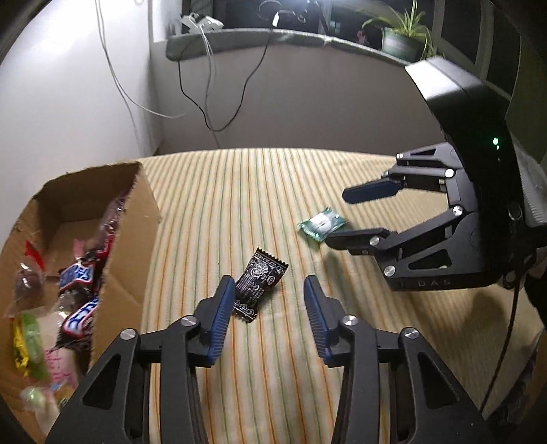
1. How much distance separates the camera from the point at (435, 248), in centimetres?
8.8
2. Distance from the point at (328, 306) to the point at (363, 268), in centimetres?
9.9
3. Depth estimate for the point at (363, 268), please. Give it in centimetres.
16.6
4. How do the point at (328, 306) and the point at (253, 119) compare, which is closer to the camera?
point at (328, 306)
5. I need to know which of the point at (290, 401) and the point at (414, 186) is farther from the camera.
point at (414, 186)
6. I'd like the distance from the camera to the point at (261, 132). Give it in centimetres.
58.8
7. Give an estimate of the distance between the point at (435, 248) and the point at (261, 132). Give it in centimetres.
59.2
